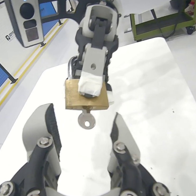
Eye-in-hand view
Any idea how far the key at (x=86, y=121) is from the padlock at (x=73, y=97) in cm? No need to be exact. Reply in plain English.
Straight-line distance, the key at (x=86, y=121) to the padlock at (x=73, y=97): 3 centimeters.
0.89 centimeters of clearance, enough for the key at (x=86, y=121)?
no
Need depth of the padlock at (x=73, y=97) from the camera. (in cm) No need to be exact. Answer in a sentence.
From the lens, the padlock at (x=73, y=97) is about 13 centimeters away.
